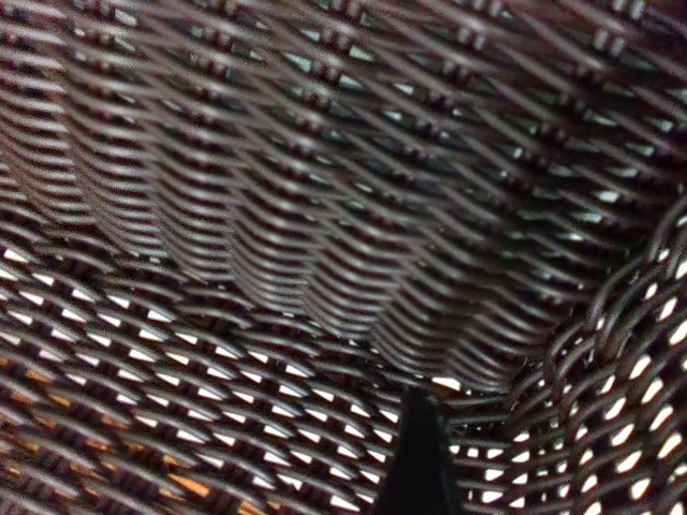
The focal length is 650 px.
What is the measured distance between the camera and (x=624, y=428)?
0.512ft

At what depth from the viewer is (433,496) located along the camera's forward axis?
9.1cm

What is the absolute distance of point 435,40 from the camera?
14.3 cm

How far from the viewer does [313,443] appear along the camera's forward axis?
20.8cm

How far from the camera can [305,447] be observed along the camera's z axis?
8.16 inches

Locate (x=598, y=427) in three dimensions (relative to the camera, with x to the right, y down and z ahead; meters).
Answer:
(0.064, 0.041, 0.162)

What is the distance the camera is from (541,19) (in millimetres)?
135

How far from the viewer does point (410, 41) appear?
0.473 feet

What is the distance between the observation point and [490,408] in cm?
19.8

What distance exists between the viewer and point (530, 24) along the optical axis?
0.443 feet
